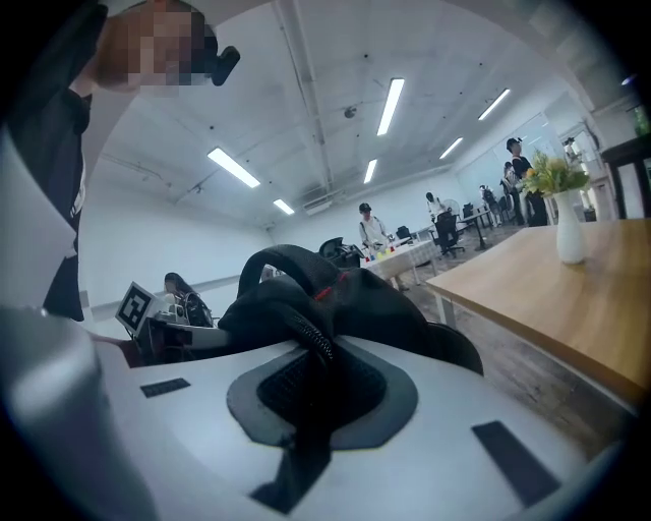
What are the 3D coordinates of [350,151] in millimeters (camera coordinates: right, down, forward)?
(677, -3093, 3777)

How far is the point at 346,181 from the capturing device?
4.991m

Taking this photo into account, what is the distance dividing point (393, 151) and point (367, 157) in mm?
983

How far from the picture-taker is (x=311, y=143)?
285.8 centimetres

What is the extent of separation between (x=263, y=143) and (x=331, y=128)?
4.918 feet

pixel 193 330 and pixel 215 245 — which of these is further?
pixel 215 245

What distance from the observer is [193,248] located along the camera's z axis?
246.0 cm

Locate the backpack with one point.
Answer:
(331,295)

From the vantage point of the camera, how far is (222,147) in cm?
194.6

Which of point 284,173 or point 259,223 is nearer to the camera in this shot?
point 284,173

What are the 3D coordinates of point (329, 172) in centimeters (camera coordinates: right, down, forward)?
(7.9, -263.5, 422.0)

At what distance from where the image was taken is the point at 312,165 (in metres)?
3.632

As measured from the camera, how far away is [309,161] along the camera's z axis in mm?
3446

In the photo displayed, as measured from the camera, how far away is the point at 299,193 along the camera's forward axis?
15.577 feet

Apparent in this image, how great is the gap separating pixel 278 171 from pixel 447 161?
20.141 feet

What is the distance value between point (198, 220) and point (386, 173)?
19.261ft

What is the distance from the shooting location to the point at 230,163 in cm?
179.9

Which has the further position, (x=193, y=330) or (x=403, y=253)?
(x=403, y=253)
